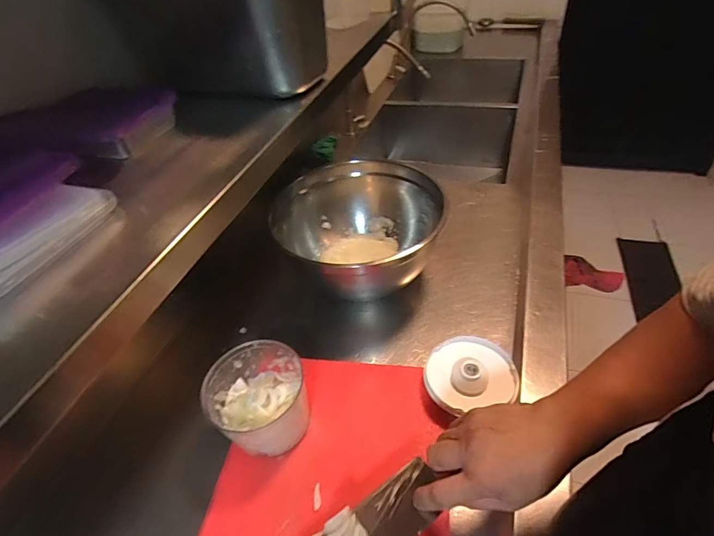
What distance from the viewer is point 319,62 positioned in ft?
1.877

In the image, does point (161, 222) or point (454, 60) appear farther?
point (454, 60)

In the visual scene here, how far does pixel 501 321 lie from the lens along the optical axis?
0.706 m

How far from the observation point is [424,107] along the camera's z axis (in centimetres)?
138.0

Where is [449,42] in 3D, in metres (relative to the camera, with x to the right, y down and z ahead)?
(0.403, -0.980, 1.787)

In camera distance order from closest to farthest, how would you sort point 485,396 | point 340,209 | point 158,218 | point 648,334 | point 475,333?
point 648,334
point 158,218
point 485,396
point 475,333
point 340,209

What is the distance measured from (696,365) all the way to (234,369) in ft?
1.711

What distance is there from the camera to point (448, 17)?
1.706 metres

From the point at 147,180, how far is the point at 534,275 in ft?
2.135

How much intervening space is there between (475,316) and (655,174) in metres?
2.088

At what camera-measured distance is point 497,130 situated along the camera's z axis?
139.4 cm

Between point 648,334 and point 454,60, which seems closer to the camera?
point 648,334

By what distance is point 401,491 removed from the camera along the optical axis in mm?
446

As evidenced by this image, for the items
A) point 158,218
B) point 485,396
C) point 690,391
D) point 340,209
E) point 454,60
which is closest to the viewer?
point 690,391

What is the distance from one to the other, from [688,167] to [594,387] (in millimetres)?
2488

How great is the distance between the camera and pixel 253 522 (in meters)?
0.516

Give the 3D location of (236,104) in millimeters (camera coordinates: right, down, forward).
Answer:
(-175, -238, 599)

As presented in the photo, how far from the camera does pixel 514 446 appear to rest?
15.09 inches

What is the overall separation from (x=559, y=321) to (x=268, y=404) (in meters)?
0.481

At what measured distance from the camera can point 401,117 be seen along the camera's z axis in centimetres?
144.7

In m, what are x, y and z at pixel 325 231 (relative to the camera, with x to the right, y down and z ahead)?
(-0.066, -0.078, 0.865)

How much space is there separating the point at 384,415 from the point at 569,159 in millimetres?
1971
